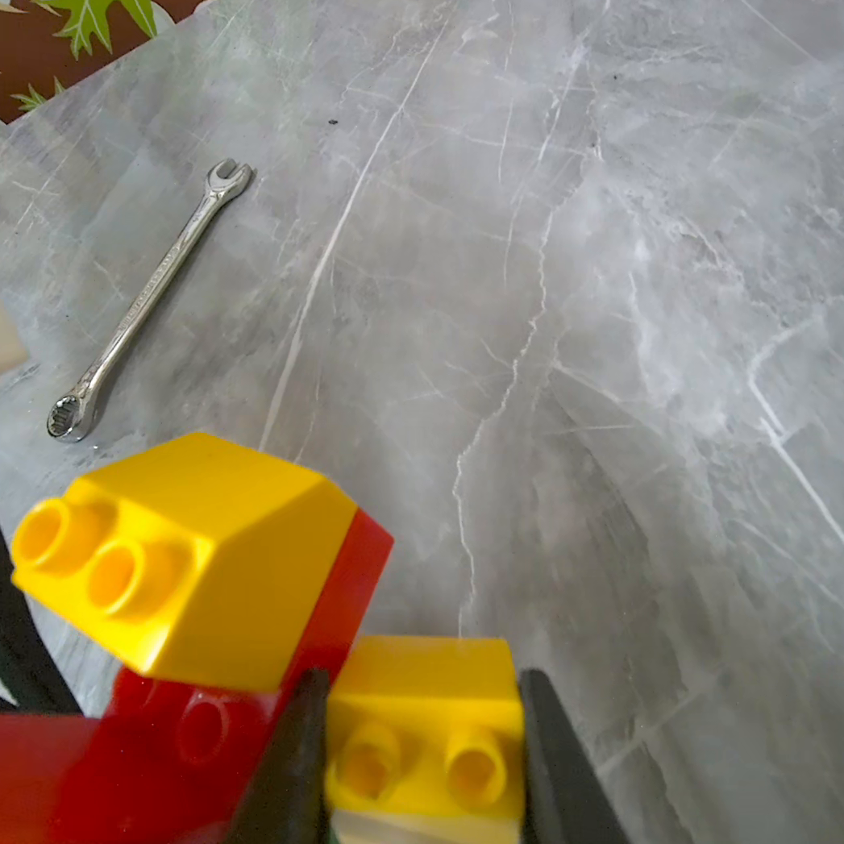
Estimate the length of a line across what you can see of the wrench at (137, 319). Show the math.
Actual span: about 17.6 cm
Opposite edges: (59, 439), (241, 163)
Span in pixels = sqrt((241 - 59)^2 + (439 - 163)^2) = 331 px
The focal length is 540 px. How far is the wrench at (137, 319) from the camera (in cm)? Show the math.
Depth = focal length * actual span / span in pixels = 540 * 17.6 / 331 = 28.7 cm
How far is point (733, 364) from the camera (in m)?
0.190
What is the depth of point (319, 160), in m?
0.311
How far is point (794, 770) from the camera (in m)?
0.139
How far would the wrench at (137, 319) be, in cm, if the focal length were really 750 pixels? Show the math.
Depth = focal length * actual span / span in pixels = 750 * 17.6 / 331 = 39.9 cm
